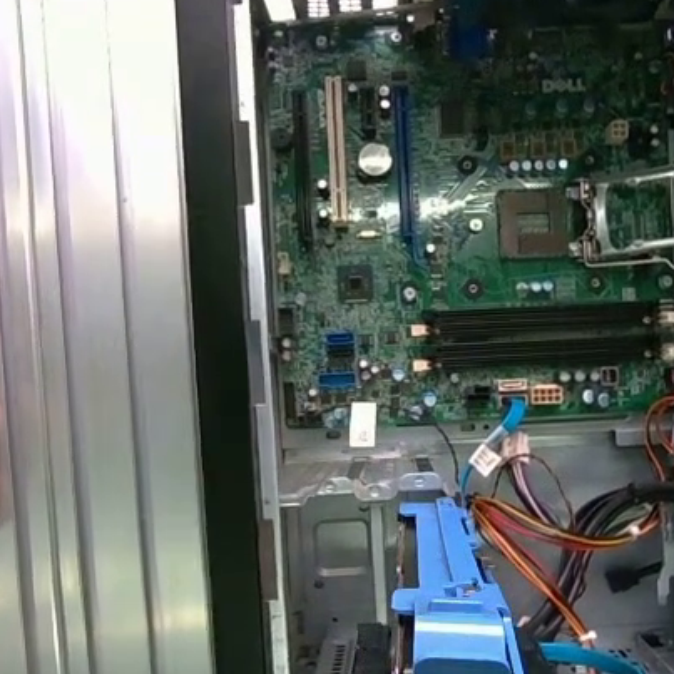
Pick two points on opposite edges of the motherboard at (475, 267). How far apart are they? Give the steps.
Actual span ≈ 22.8 cm
Edges: (466, 37), (482, 419)
Apparent span = sqrt((482 - 466)^2 + (419 - 37)^2) = 382 px
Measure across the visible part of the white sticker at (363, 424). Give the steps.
Actual span ≈ 2.4 cm
Edges: (363, 402), (363, 447)
Apparent span = 447 - 402 = 45 px
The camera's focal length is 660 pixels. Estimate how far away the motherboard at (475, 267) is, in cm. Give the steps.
Depth = focal length * actual span / apparent span = 660 * 22.8 / 382 = 39.4 cm
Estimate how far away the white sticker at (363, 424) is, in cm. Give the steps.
Depth = focal length * actual span / apparent span = 660 * 2.4 / 45 = 35.2 cm
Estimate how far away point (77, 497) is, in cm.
42.2
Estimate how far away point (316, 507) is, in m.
0.42
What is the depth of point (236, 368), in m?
0.25
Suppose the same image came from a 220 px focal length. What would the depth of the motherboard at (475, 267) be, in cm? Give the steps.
Depth = focal length * actual span / apparent span = 220 * 22.8 / 382 = 13.1 cm
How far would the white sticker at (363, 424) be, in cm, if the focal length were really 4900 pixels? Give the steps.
Depth = focal length * actual span / apparent span = 4900 * 2.4 / 45 = 261.3 cm
